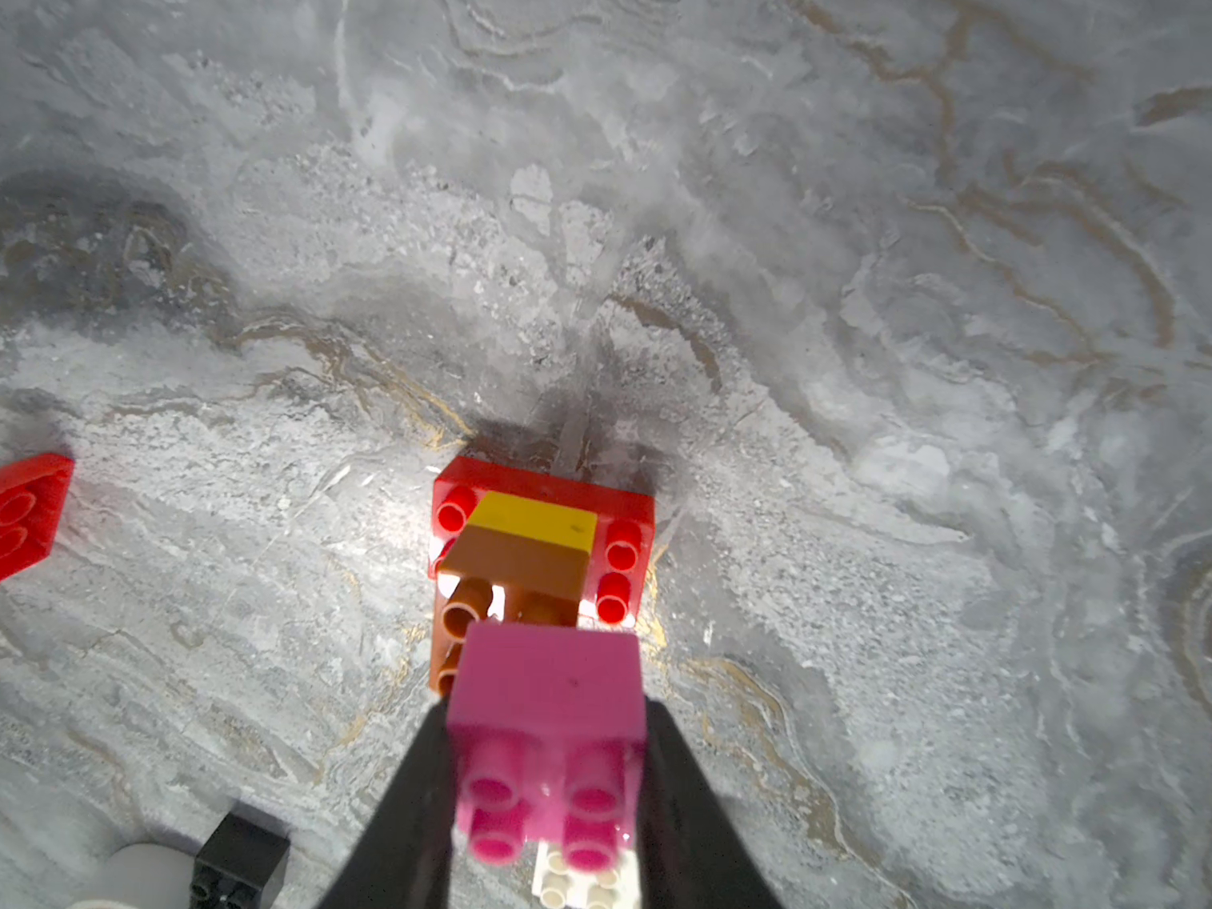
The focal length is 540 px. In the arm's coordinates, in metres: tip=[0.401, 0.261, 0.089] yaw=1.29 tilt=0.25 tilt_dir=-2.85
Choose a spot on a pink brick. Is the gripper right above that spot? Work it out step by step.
Pink brick: at (546, 683)
Where the gripper would land: (555, 736)
Offset right in the image ≈ -0.002 m
Offset up in the image ≈ 0.011 m
Image right, in the arm's axes = (cos(yaw), sin(yaw)) = (cos(1.29), sin(1.29)) = (0.277, 0.961)
Image up, in the arm's axes = (-sin(yaw), cos(yaw)) = (-0.961, 0.277)
Move = offset right * image right + offset up * image up = -0.002 * (0.277, 0.961) + 0.011 * (-0.961, 0.277) = (-0.011, 0.001) m
Target = tip + move = (0.401, 0.261) + (-0.011, 0.001) = (0.390, 0.262) m
Length of the move = sqrt((-0.011)^2 + 0.001^2) = 0.011 m
Lined up (within 0.02 m)? 0.011 < 0.02, so yes
